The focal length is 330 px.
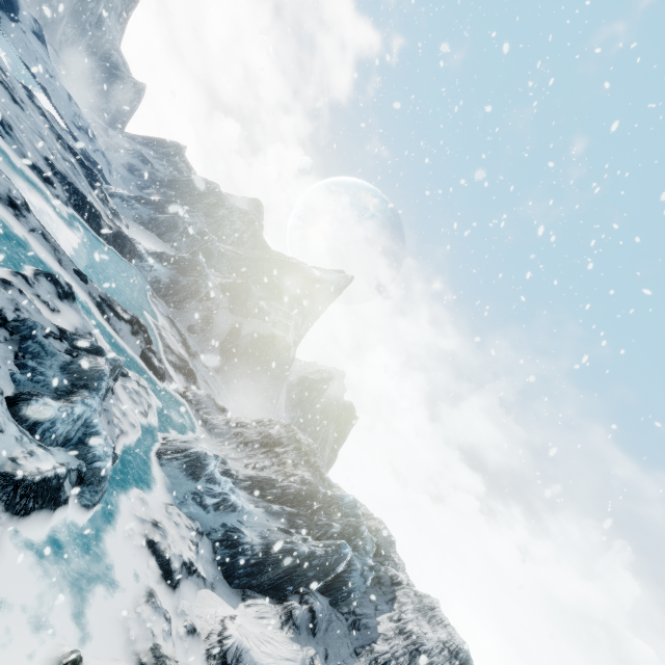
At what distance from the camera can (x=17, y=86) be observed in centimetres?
2662

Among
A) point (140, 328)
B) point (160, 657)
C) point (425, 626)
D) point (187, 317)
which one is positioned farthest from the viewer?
point (187, 317)

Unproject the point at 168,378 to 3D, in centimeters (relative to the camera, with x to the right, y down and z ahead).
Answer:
(-936, 264, 1902)

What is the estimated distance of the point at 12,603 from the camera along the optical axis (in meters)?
4.87

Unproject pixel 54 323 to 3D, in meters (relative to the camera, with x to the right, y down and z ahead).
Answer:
(-8.76, -0.28, 10.48)

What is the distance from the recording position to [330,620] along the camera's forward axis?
11.9 meters

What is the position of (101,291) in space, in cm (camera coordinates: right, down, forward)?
(-1111, -197, 1598)

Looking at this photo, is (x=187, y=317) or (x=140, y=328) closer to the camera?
(x=140, y=328)

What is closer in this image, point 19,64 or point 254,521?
point 254,521

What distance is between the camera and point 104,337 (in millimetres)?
14430

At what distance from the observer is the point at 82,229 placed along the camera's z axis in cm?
2203

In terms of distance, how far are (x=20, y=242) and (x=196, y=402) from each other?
12.0m

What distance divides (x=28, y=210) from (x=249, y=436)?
15.7 meters

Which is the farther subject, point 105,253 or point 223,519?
point 105,253

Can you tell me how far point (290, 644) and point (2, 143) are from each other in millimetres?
24424

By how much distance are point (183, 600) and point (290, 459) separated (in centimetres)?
1260

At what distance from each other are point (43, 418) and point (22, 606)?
3256mm

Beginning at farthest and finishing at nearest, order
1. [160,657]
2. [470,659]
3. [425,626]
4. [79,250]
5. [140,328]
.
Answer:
[79,250] → [140,328] → [425,626] → [470,659] → [160,657]

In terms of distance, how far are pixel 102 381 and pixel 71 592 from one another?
14.6ft

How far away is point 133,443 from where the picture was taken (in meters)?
11.0

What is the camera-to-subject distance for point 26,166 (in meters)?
17.4

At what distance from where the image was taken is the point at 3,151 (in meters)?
15.8

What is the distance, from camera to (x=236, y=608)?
9.92 metres
